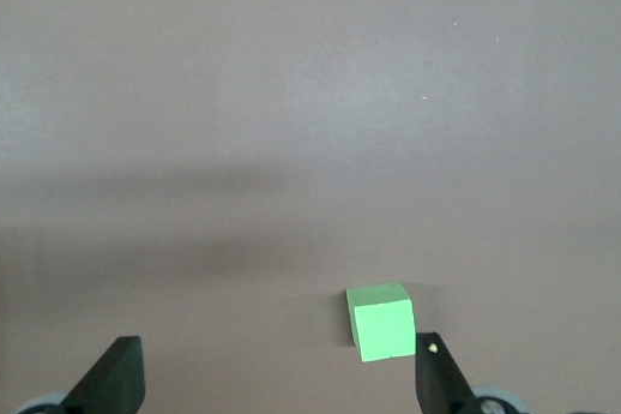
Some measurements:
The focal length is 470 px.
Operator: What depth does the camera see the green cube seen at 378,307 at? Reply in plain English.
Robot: 47.2 centimeters, roughly.
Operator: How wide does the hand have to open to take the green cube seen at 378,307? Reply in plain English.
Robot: I'd say 6.2 centimeters.
